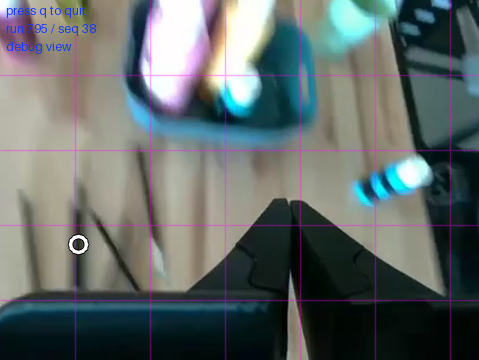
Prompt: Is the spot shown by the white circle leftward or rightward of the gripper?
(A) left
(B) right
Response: A

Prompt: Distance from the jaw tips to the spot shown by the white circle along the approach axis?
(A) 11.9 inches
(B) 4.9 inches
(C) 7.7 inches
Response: C

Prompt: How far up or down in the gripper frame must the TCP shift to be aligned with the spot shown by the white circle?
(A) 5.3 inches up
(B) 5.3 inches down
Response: B

